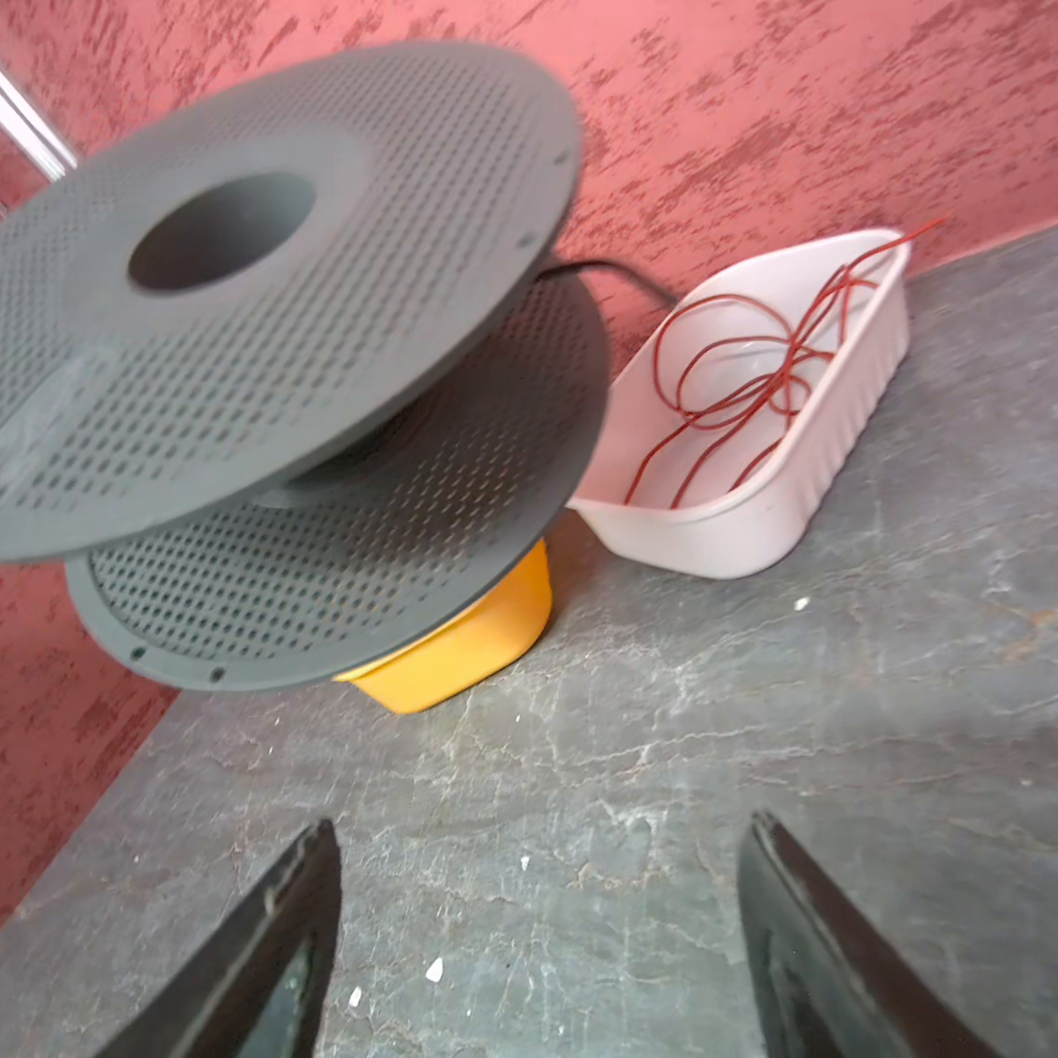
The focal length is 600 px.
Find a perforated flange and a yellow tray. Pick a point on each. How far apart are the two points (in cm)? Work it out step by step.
Perforated flange: at (245, 284), depth: about 13.9 cm
Yellow tray: at (492, 633), depth: about 36.6 cm
Gap across the image: about 12.7 cm
Depth gap = 36.6 - 13.9 = 22.7 cm
Distance = sqrt(gap across the image^2 + depth gap^2) = sqrt(12.7^2 + 22.7^2) = 26.0 cm
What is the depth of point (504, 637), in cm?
37.1
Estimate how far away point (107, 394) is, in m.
0.13
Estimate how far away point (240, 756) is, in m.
0.51
